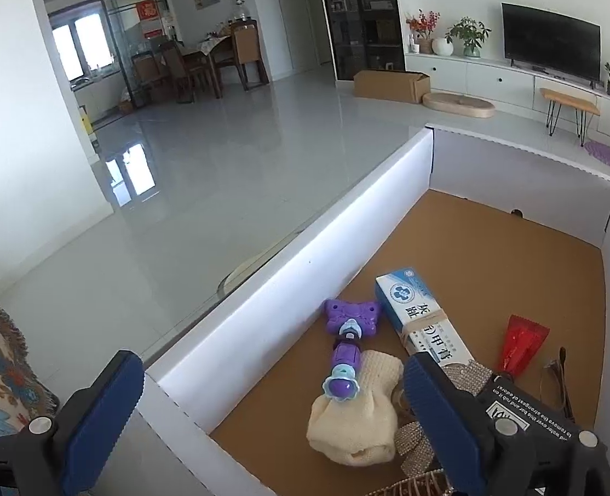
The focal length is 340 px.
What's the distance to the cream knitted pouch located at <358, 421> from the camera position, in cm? Approximately 22.3 cm.
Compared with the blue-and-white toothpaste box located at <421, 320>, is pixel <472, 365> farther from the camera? No.
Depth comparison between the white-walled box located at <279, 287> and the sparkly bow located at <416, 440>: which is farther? The white-walled box.
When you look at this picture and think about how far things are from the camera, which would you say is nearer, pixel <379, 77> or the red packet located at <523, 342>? The red packet located at <523, 342>.
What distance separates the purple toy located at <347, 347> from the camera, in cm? Approximately 27.8 cm.
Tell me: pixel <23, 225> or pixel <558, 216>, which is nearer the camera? Pixel <558, 216>.
